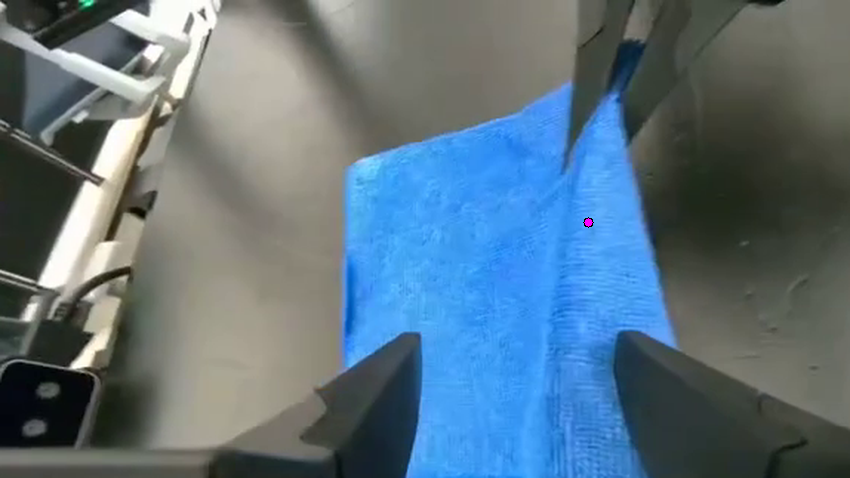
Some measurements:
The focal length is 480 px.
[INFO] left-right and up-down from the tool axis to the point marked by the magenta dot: right: 21 millimetres, up: 22 millimetres
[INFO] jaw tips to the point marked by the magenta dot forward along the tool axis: 31 millimetres
